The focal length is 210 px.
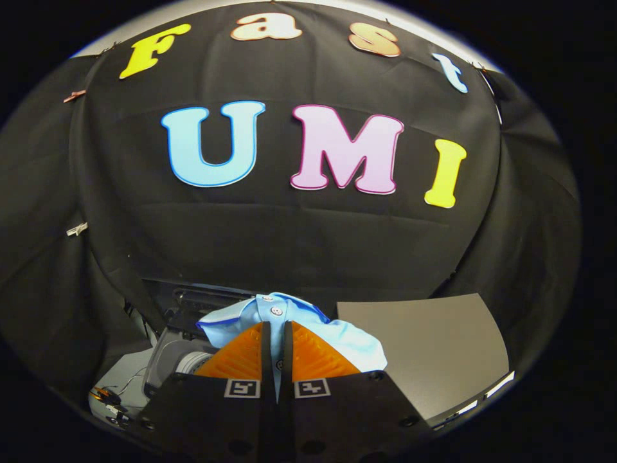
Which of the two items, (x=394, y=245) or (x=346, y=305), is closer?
(x=346, y=305)

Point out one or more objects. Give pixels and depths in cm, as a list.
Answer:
- grey board [429,347]: 29.8 cm
- light blue shirt [275,315]: 14.8 cm
- washing machine [178,360]: 41.9 cm

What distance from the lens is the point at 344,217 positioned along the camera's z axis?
798 mm

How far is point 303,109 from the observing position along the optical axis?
0.578 m

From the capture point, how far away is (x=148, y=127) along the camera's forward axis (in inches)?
19.96

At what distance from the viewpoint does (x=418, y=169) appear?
2.336ft

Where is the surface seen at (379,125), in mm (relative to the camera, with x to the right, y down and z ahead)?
(262, -425, 621)

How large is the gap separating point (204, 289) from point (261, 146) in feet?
1.735

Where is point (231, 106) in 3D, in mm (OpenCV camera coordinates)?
(-232, -474, 537)

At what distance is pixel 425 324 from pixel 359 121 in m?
0.697

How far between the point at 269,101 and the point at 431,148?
0.623 metres

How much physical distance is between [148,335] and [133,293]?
42.6cm

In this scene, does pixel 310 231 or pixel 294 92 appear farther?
pixel 310 231

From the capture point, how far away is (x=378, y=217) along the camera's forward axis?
2.663 ft

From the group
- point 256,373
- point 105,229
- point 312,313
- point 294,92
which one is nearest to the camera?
point 256,373

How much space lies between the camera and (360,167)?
70.4cm

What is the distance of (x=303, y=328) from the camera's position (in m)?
0.128

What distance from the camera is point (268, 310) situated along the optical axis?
152 millimetres
